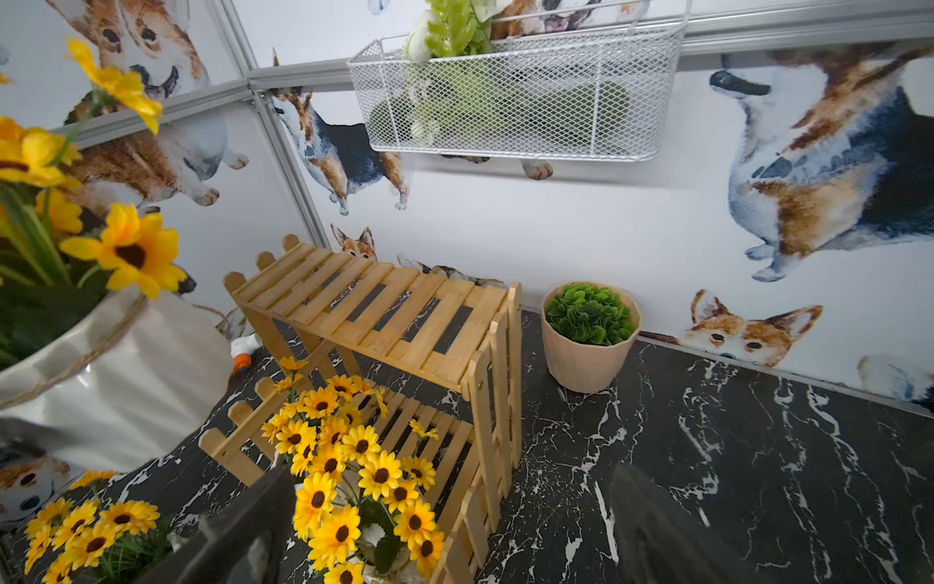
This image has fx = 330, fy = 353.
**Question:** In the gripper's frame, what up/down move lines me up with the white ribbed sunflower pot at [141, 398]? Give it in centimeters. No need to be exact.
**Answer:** down 3

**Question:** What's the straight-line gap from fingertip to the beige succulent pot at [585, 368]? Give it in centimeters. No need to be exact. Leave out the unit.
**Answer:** 42

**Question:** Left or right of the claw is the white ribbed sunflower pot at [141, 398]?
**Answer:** left

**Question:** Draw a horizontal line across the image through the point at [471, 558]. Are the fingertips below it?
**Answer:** no

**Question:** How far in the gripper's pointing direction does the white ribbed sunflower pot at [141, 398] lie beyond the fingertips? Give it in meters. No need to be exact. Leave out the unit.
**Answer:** 0.06

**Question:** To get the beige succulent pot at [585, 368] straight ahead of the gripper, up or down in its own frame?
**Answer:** down

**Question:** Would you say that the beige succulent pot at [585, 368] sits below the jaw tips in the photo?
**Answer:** no

